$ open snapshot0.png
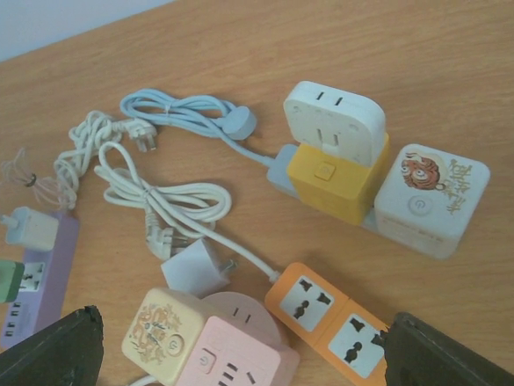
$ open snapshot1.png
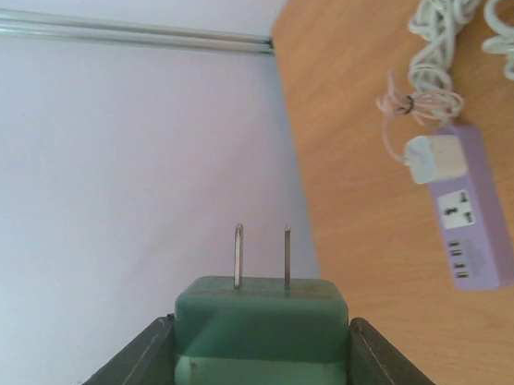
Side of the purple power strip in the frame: right.
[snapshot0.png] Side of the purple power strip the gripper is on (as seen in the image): right
